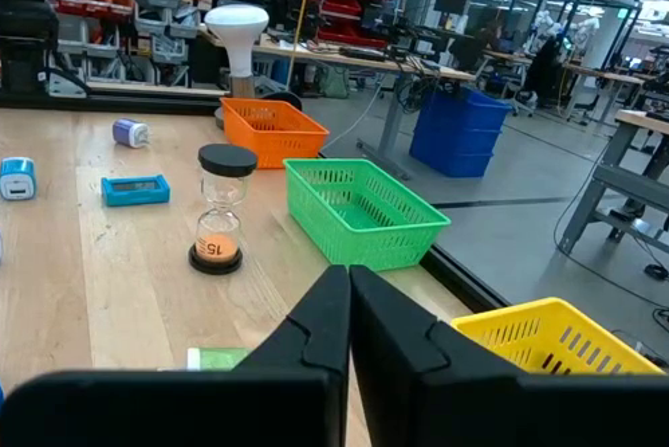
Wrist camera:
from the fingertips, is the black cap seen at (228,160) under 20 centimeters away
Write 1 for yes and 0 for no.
0

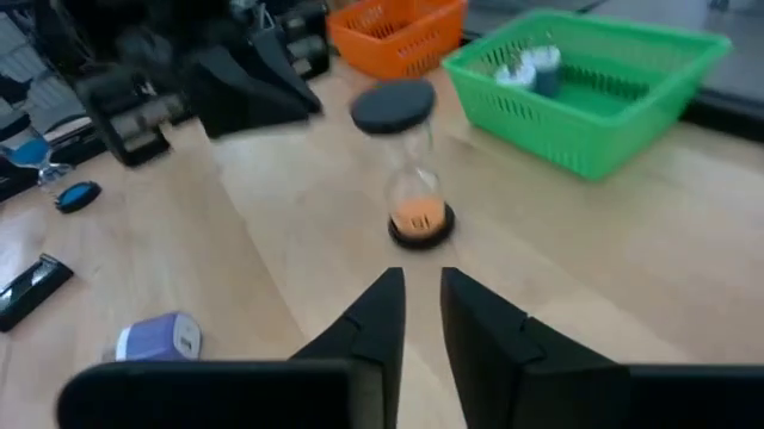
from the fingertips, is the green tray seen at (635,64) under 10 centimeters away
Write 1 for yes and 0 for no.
0

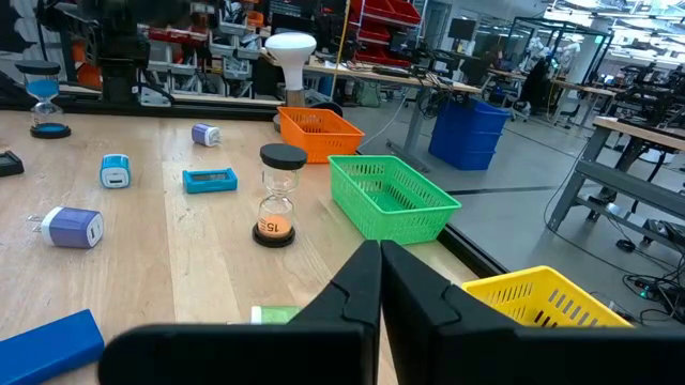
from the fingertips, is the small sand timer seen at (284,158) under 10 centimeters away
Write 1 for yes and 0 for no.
0

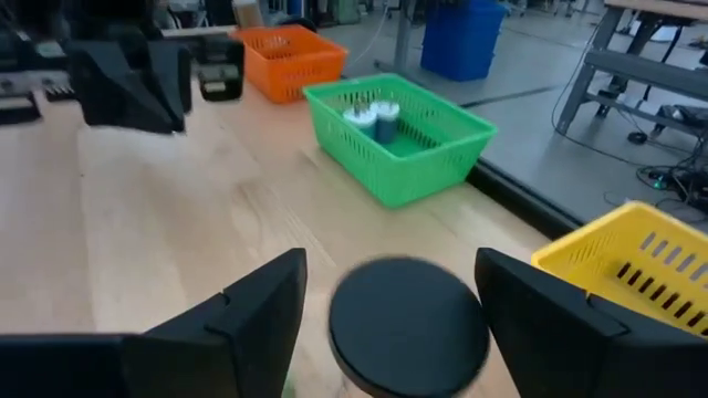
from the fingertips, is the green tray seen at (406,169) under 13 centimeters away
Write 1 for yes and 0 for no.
0

